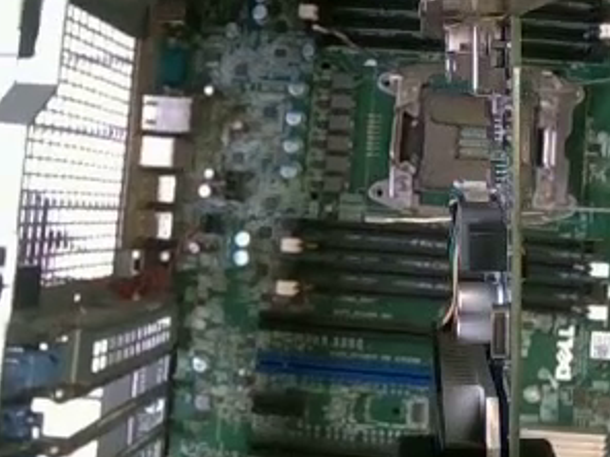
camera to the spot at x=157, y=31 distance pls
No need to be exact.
407 mm
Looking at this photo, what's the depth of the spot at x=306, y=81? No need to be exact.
410 mm
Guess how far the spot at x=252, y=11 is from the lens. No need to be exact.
415 mm
